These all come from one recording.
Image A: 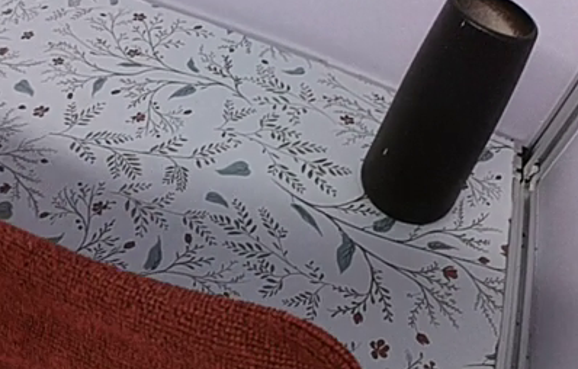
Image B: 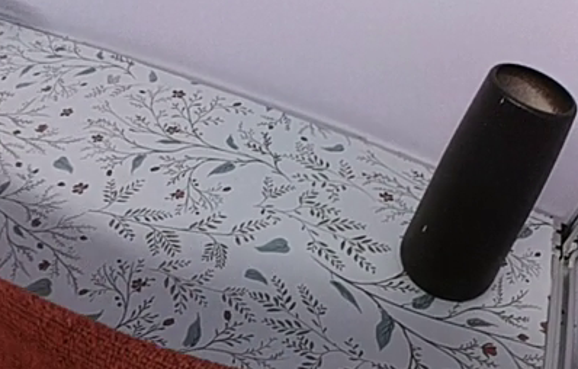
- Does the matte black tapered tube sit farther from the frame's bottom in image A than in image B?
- Yes.
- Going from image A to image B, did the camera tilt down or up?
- Up.
